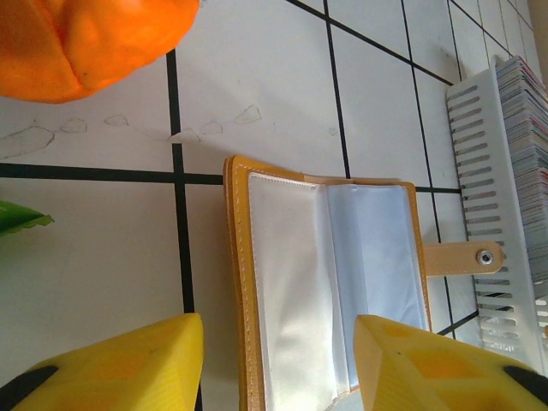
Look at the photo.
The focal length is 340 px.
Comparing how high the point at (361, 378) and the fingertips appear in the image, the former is lower.
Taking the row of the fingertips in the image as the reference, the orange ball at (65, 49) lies above it.
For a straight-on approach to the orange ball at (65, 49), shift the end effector 0.043 m left and 0.071 m up.
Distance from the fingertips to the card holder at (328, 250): 0.066 m.
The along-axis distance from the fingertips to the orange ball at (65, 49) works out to 0.006 m.
